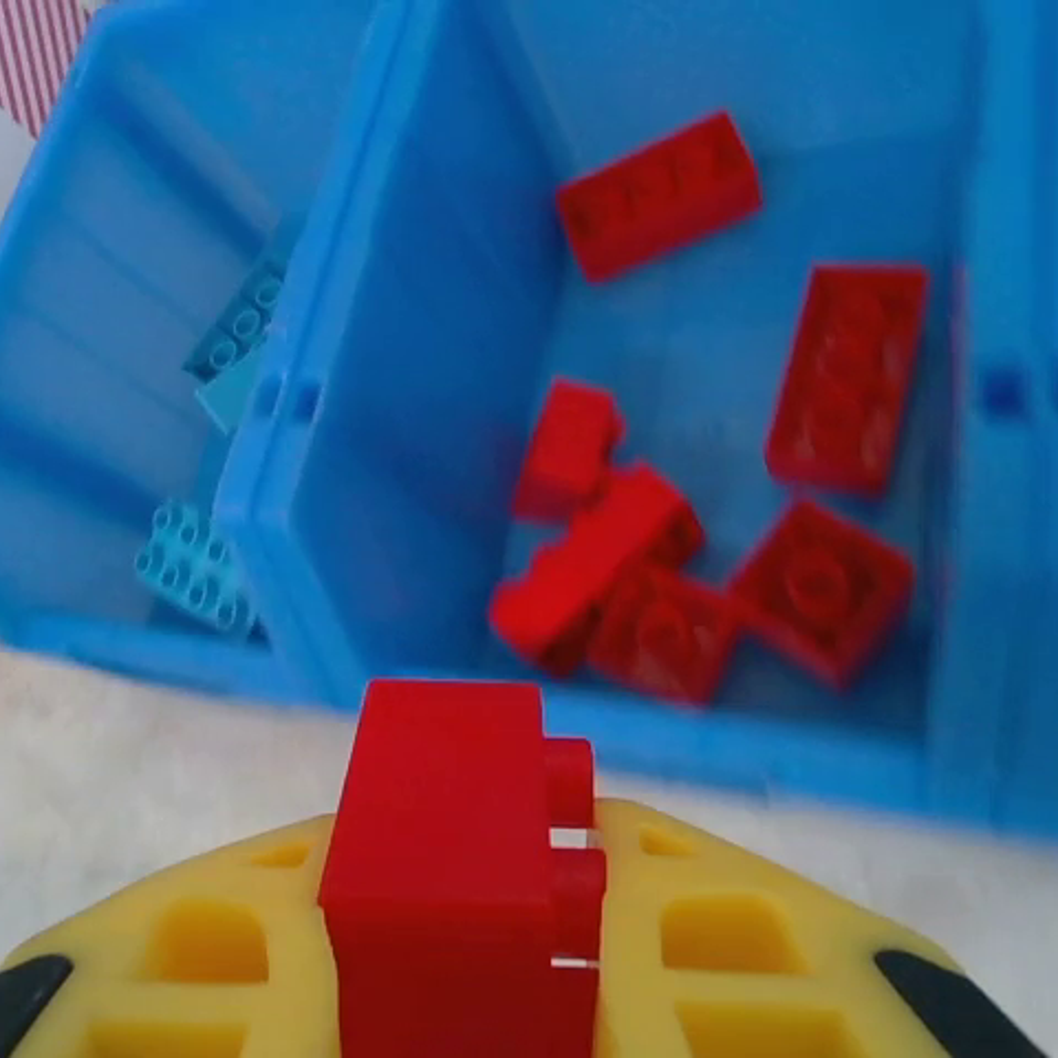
1. Looking at the small red studded plastic brick at (x=823, y=589), how wide is it, in mm? Tell me briefly.
Best guess: 36 mm.
